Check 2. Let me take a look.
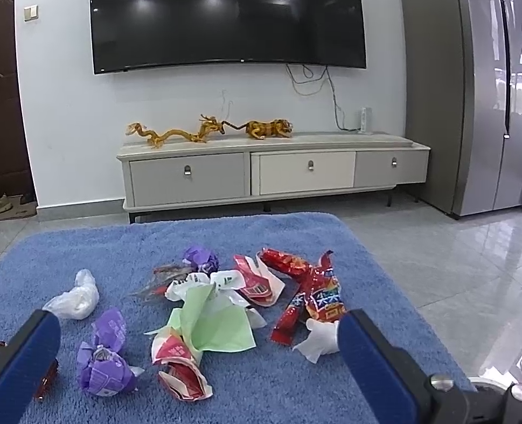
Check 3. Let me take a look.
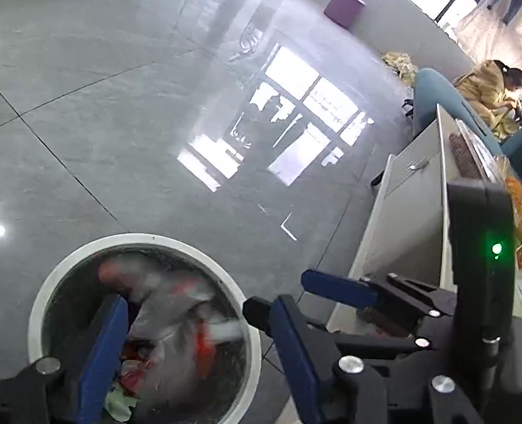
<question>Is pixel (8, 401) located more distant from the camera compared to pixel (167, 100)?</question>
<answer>No.</answer>
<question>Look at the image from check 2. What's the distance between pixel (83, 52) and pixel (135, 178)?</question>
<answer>0.79 m.</answer>
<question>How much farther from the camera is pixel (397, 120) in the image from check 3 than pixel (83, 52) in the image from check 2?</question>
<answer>0.56 m.</answer>
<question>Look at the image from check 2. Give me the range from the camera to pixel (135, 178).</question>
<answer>1.49 m.</answer>
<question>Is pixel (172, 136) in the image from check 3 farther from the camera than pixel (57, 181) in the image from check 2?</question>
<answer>No.</answer>
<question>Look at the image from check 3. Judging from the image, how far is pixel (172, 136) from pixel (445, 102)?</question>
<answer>1.43 m.</answer>
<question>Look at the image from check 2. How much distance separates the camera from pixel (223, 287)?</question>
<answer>0.33 m.</answer>
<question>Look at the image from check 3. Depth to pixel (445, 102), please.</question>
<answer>1.48 m.</answer>
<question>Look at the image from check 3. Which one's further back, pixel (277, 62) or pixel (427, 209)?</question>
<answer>Pixel (277, 62).</answer>
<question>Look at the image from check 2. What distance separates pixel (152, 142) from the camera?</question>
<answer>1.62 m.</answer>
